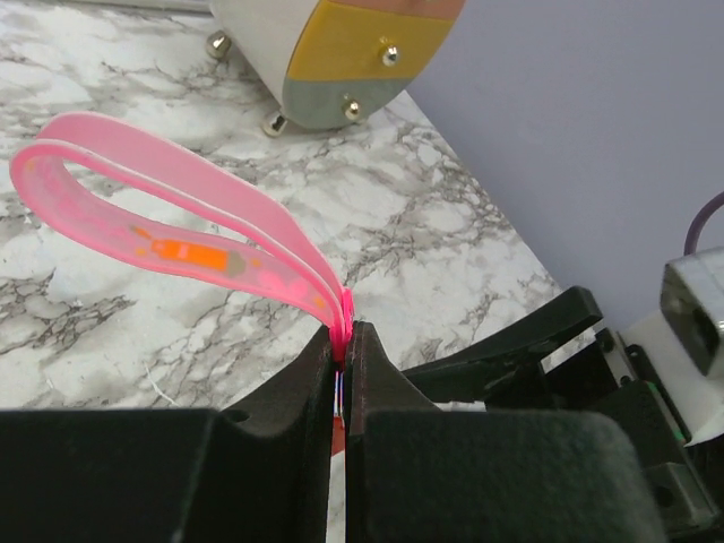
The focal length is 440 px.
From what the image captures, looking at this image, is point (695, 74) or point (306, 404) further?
point (695, 74)

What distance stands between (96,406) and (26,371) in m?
0.047

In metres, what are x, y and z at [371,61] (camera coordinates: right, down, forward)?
(0.006, -0.230, 0.470)

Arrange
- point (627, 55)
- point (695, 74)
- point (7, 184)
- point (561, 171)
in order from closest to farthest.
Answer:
point (7, 184)
point (695, 74)
point (627, 55)
point (561, 171)

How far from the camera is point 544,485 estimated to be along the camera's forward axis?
0.100 feet

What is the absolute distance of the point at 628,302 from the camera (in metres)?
0.677

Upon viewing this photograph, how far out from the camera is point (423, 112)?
77.8 cm

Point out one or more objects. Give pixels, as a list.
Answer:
- pink strap [170,232]

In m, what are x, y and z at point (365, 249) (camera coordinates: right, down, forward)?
(0.000, -0.031, 0.499)

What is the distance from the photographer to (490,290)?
1.923ft

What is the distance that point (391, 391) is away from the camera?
0.284 ft

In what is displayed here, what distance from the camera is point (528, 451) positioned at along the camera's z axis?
0.105 ft

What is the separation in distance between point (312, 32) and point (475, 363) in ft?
1.035

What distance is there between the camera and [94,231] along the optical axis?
10.5 cm

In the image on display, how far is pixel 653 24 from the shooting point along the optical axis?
546 millimetres

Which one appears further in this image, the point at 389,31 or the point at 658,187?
the point at 658,187

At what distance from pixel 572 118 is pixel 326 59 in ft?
1.313

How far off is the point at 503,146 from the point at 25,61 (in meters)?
0.617
